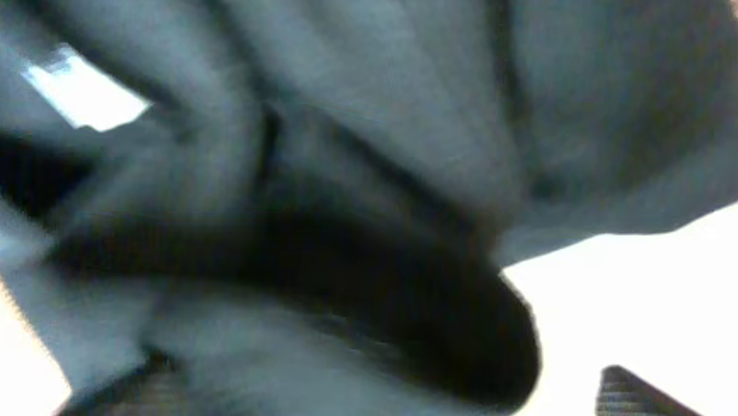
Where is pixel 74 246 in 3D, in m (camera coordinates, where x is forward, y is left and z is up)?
(0.133, 0.070, -0.009)

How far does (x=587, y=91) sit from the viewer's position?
11.1 cm

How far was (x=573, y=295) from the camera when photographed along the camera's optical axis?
172 mm

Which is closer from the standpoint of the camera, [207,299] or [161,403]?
[161,403]

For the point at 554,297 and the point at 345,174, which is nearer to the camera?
the point at 345,174

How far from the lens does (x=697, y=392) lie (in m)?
0.18

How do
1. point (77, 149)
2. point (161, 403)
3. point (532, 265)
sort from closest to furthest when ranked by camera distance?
point (161, 403), point (77, 149), point (532, 265)

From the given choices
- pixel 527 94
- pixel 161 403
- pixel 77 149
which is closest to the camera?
pixel 161 403

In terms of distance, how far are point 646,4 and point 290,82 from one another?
73mm

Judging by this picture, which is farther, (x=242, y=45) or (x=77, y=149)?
(x=77, y=149)

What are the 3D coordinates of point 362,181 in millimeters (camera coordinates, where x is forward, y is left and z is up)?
(126, 1, 6)

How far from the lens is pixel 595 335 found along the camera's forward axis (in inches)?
6.98

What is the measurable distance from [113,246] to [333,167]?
5.5cm

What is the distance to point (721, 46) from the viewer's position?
109 mm

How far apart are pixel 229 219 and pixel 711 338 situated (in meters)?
0.14

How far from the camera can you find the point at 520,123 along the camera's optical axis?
117 mm

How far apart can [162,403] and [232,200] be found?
0.05 meters

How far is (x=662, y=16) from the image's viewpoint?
104mm

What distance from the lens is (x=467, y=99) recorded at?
112 mm

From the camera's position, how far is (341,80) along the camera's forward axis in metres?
0.12

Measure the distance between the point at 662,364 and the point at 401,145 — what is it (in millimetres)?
120

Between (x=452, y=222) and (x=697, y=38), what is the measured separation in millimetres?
63

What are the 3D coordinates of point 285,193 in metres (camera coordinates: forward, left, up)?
(0.129, 0.019, 0.003)
